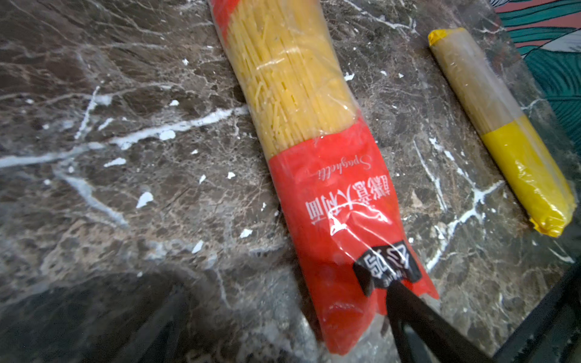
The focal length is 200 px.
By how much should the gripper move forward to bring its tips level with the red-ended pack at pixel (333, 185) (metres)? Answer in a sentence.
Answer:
In the pointing direction, the distance still to close between the jaws and the red-ended pack at pixel (333, 185) is 0.033 m.
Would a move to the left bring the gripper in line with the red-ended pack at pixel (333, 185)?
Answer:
no
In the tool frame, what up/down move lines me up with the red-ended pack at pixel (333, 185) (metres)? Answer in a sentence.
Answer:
The up/down move of the end effector in its own frame that lines it up with the red-ended pack at pixel (333, 185) is 0.034 m up.
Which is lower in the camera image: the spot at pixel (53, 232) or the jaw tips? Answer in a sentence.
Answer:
The jaw tips are lower in the camera image.
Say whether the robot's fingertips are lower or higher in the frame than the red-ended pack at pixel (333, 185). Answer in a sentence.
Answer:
In the frame, the robot's fingertips appear lower than the red-ended pack at pixel (333, 185).
